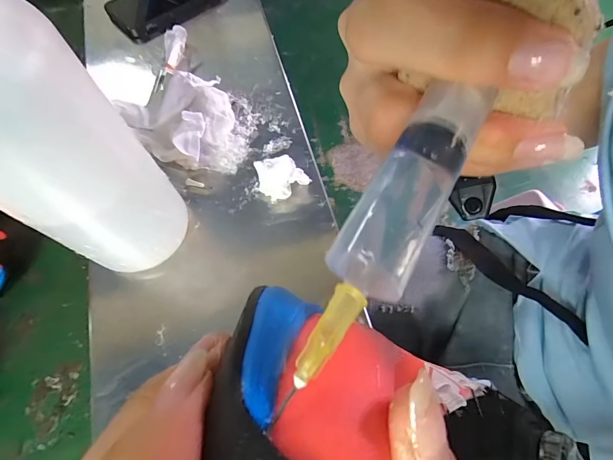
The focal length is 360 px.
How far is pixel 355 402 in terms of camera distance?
67mm

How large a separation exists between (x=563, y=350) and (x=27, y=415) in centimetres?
49.3

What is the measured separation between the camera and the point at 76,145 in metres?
0.229

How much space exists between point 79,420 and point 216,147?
0.278m

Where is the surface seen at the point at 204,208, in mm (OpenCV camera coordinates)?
(-103, -24, 376)

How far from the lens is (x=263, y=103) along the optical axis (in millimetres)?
428

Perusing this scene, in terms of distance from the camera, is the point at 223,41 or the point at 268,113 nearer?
the point at 268,113

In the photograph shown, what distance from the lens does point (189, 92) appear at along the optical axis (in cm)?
37.1

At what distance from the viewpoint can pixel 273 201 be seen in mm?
368

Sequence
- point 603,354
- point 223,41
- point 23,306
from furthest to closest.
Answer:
point 223,41, point 23,306, point 603,354

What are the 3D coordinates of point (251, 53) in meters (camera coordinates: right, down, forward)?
(-0.085, -0.278, 0.556)

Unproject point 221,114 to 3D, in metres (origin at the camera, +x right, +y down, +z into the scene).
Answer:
(-0.088, -0.123, 0.378)

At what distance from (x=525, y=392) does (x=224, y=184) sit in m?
0.385

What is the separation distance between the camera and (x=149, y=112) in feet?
1.239

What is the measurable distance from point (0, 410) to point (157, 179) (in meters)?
0.244

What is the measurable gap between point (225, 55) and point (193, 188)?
287 millimetres

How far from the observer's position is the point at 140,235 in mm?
312

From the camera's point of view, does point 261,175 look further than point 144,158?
Yes

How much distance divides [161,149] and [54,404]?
9.80 inches

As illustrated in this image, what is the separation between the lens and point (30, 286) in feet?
1.268

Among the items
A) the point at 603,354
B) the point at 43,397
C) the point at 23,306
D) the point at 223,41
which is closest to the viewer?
the point at 603,354

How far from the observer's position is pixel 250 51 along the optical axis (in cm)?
55.4
